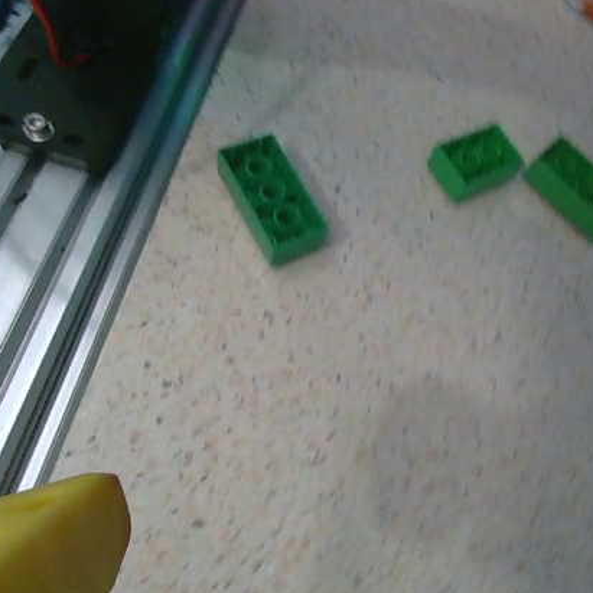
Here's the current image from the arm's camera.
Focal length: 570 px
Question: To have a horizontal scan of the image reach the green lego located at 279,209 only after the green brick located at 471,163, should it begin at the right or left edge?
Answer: Right.

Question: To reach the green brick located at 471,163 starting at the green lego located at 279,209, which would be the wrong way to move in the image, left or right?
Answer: Left.

